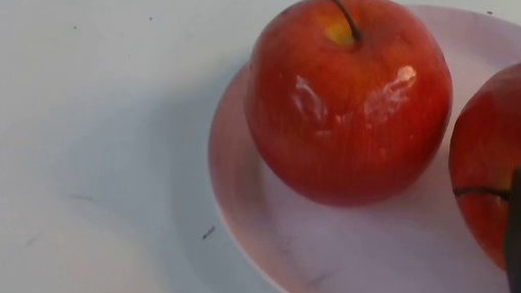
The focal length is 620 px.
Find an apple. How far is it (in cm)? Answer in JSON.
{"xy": [349, 93], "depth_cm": 20.6}
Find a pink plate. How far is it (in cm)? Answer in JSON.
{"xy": [403, 255], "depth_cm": 23.4}
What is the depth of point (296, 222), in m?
0.24
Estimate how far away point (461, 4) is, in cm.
35.6
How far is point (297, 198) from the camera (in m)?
0.25
